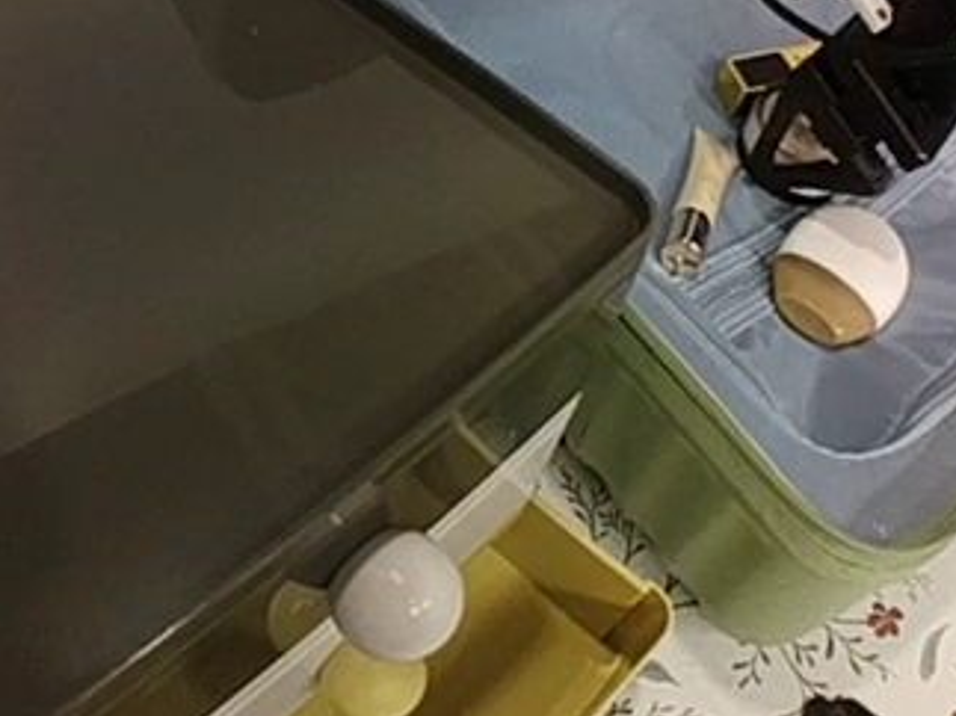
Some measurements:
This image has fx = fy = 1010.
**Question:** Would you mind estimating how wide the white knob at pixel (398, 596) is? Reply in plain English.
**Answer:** I'd estimate 2.7 centimeters.

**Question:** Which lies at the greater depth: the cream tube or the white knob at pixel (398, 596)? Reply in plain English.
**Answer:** The cream tube is deeper.

